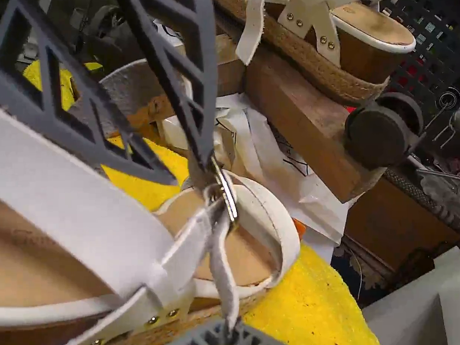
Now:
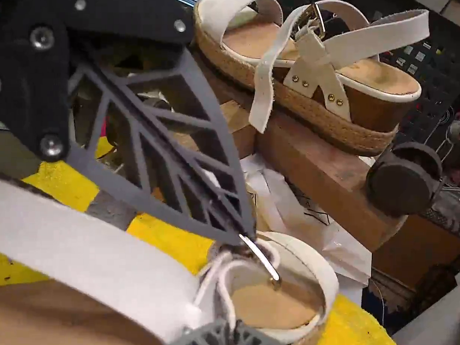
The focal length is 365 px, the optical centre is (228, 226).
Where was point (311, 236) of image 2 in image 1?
[286, 185]
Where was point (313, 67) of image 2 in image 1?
[308, 5]
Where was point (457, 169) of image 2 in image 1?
[456, 158]
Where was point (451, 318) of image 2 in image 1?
[423, 298]
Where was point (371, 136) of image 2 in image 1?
[358, 85]
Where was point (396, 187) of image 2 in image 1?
[373, 137]
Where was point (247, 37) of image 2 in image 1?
out of view
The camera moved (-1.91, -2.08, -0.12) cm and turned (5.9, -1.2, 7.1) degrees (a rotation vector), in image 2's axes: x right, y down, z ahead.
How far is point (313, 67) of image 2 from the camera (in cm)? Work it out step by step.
Match in image 1: (308, 5)
Lens distortion: too large to triangulate
Depth: about 26.9 cm
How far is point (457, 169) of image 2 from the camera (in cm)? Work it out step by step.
Match in image 1: (456, 158)
Lens distortion: too large to triangulate
Depth: about 192.5 cm
